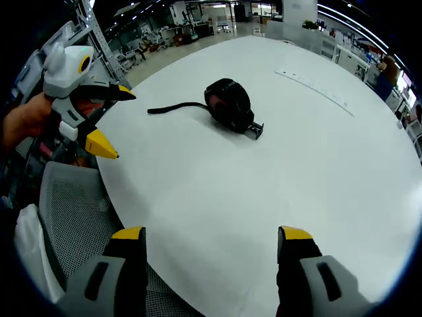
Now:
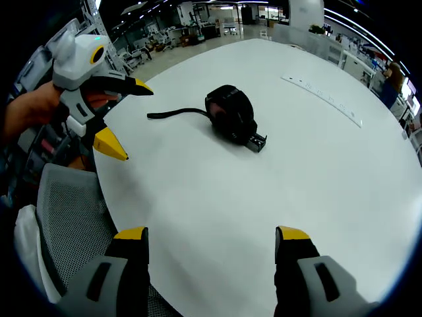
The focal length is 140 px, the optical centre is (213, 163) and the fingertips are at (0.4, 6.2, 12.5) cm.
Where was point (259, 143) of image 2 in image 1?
[256, 131]
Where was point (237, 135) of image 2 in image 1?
[236, 124]
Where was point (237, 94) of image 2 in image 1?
[235, 86]
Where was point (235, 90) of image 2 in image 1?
[232, 83]
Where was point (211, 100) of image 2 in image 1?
[210, 92]
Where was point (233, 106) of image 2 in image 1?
[231, 97]
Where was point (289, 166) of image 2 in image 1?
[285, 152]
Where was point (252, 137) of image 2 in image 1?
[250, 126]
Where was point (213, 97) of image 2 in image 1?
[213, 89]
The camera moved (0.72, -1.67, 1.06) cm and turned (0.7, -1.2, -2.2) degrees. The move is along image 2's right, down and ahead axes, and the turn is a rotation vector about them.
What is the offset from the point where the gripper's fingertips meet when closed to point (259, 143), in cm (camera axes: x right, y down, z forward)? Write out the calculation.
Match in image 1: (256, 131)
Lens distortion: small
Corrected for the turn = (256, 131) rotated by (-0.7, 1.2, 2.2) degrees = (260, 134)
Parallax in y = 134 - 143 = -9 px, too small to triangulate
Depth by eye ≈ 21.9 cm
Right of the camera ≈ 7.5 cm
Down from the camera ≈ -3.2 cm
From the fingertips = (right, down, depth) - fingertips = (7.5, -3.2, 21.9) - (0.4, 6.2, 12.5) = (7.1, -9.4, 9.4) cm
Is that point where the fingertips would close? no
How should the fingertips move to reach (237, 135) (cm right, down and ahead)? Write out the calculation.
Match in image 1: (236, 124)
Lens distortion: small
Corrected for the turn = (236, 124) rotated by (-0.7, 1.2, 2.2) degrees = (240, 127)
Parallax in y = 127 - 135 = -8 px, too small to triangulate
Depth by eye ≈ 22.1 cm
Right of the camera = (x - centre x) · depth / focal length = (237 - 213) · 22.1 / 140 = 3.8 cm
Down from the camera = (y - centre y) · depth / focal length = (135 - 163) · 22.1 / 140 = -4.4 cm
From the fingertips = (right, down, depth) - fingertips = (3.8, -4.4, 22.1) - (0.4, 6.2, 12.5) = (3.4, -10.6, 9.6) cm
Is that point where the fingertips would close? no
